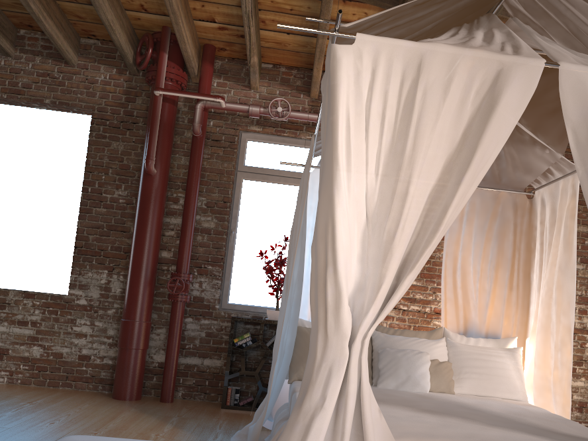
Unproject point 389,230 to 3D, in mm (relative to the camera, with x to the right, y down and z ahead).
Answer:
(372, 37, 2274)

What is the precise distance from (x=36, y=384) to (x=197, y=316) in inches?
63.4

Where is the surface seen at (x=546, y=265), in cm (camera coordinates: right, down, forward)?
(187, 33, 420)

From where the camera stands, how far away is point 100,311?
5663mm

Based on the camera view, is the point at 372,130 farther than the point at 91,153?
No

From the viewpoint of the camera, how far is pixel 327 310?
2.22m

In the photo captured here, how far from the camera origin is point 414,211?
2.28m

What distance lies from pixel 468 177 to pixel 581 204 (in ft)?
14.1

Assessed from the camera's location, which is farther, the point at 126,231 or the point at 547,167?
the point at 126,231

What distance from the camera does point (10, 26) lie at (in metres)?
5.90

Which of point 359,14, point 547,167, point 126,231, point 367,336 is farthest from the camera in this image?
point 126,231

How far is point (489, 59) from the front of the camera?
2371 mm

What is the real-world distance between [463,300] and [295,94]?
2.76 meters

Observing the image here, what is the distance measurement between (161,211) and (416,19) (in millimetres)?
3480

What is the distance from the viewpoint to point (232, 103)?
18.3 ft

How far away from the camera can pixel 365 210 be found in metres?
2.35

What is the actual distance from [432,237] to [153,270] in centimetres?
373

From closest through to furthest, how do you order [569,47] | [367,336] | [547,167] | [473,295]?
[367,336], [569,47], [547,167], [473,295]

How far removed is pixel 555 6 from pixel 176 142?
393cm

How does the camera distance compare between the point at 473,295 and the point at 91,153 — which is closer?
the point at 473,295

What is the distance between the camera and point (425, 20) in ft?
9.03

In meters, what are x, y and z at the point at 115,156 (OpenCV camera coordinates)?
(-1.72, -0.61, 5.88)

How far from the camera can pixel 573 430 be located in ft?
9.66
